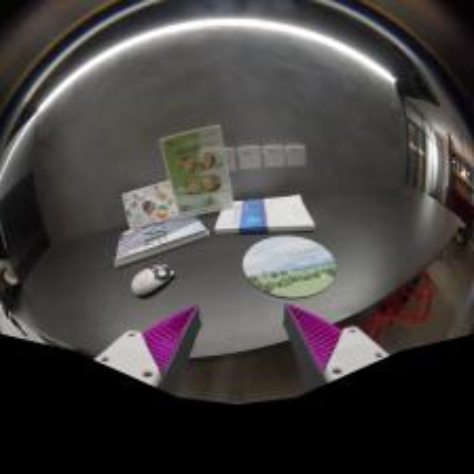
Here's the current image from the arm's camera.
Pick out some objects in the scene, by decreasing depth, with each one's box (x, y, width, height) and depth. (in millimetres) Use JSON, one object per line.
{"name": "white wall socket", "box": [286, 144, 21, 23], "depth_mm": 708}
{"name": "white wall socket", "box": [262, 144, 24, 23], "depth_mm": 695}
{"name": "white wall socket", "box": [237, 146, 25, 23], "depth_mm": 685}
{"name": "white wall socket", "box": [224, 148, 13, 23], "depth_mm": 664}
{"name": "white patterned card", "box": [123, 182, 55, 47], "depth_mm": 656}
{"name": "white paper stack", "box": [214, 195, 101, 40], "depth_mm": 601}
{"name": "green photo sign", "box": [161, 125, 72, 91], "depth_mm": 592}
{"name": "spiral notebook", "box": [114, 218, 95, 49], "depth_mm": 518}
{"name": "round landscape mouse pad", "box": [243, 237, 93, 61], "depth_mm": 394}
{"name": "white computer mouse", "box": [131, 265, 43, 31], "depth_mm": 347}

